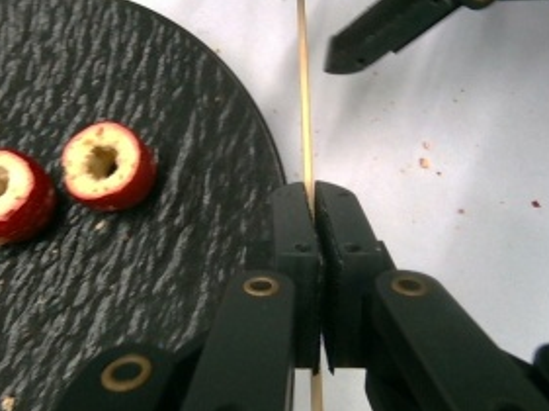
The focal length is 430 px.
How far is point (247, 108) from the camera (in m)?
0.149
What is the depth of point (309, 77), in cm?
18.0
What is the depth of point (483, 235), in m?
0.156
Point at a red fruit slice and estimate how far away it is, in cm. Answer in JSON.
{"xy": [108, 163], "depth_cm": 14.4}
